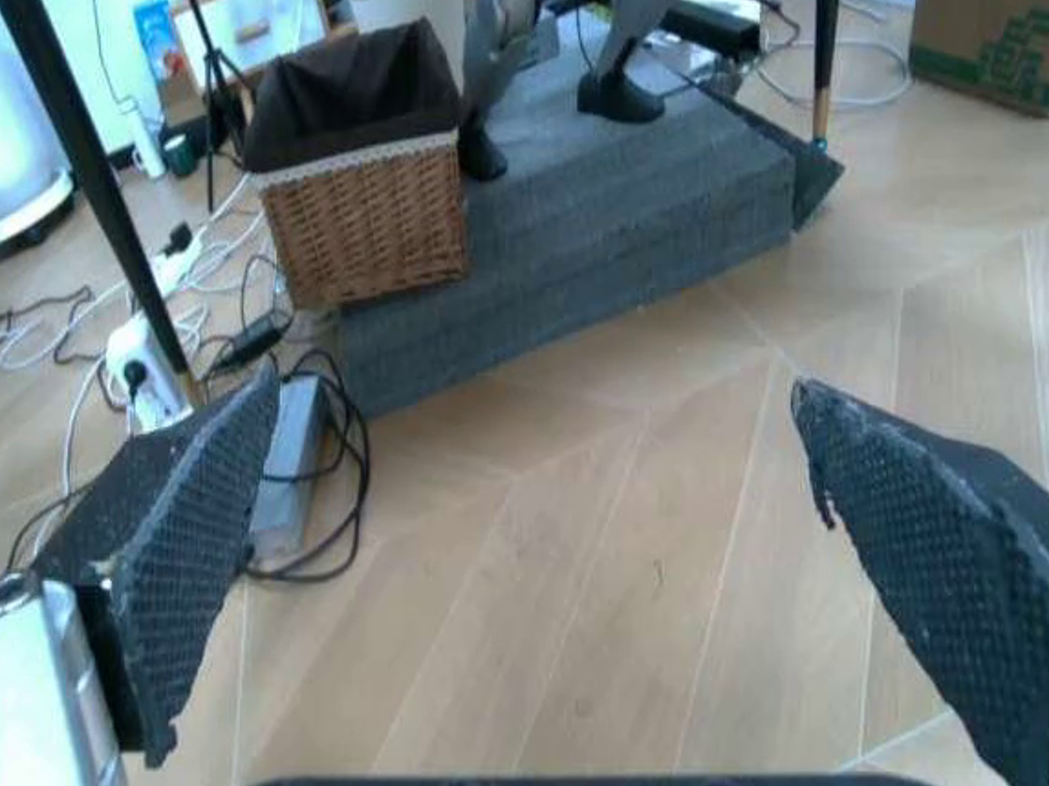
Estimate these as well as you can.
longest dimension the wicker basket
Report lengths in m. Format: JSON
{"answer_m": 0.286}
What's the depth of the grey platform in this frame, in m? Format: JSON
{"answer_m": 0.970}
